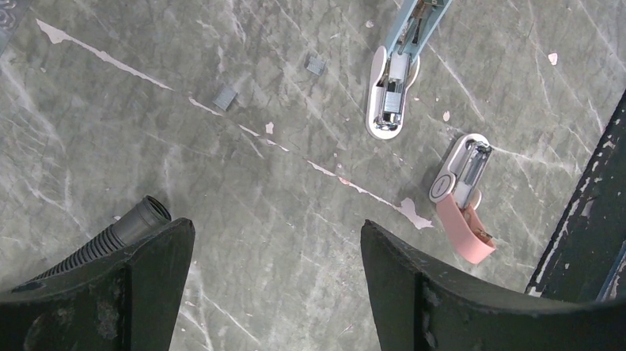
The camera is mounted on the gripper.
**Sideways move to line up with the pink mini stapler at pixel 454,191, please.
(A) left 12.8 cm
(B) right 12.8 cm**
B

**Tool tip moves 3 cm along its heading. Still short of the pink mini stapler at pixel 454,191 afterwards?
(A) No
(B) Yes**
B

